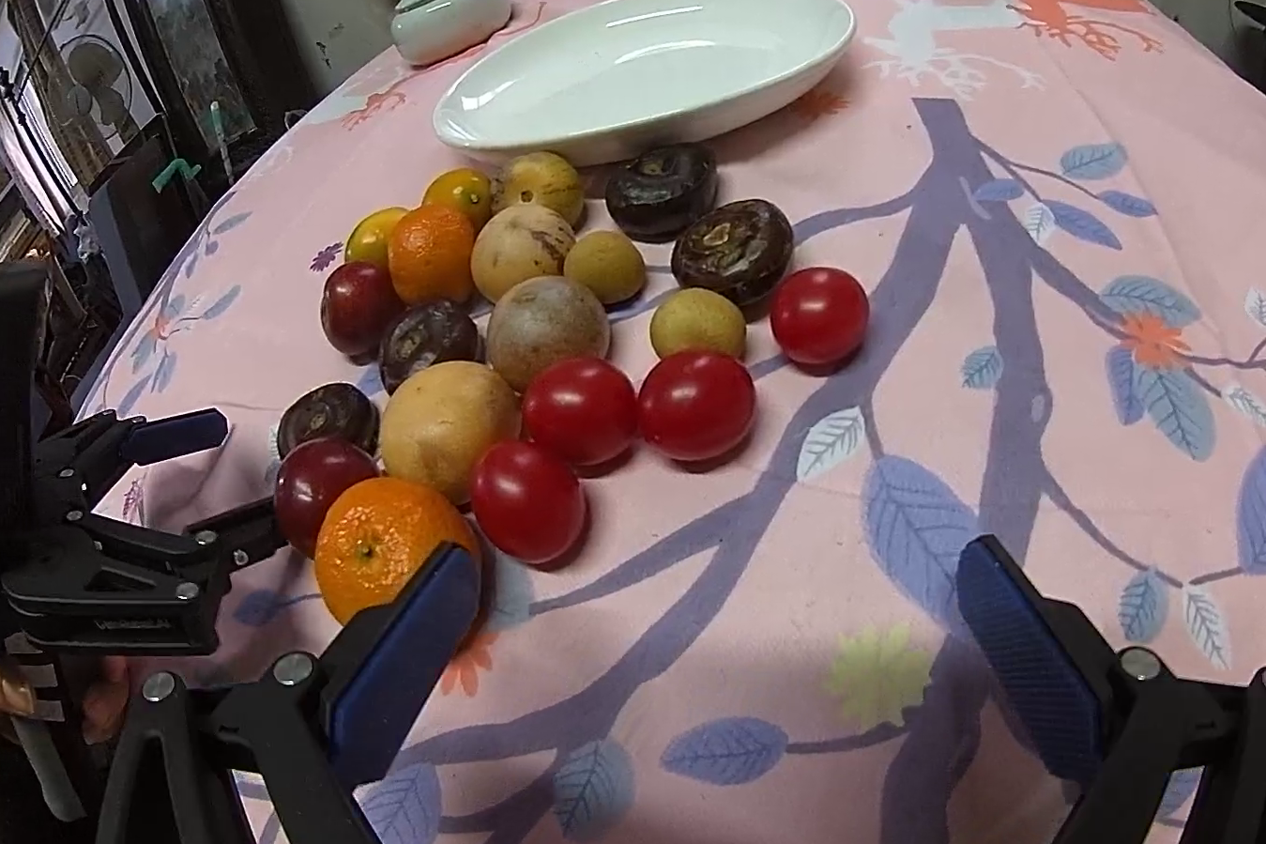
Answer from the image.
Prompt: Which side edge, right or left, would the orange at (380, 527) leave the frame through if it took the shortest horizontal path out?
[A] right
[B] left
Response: [B]

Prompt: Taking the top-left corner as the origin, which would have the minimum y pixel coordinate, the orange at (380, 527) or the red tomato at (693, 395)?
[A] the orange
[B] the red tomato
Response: [B]

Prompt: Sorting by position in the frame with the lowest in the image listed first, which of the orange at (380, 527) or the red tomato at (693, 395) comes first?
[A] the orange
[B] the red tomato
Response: [A]

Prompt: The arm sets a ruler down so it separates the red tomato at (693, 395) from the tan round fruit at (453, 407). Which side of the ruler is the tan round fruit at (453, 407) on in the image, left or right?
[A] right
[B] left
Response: [B]

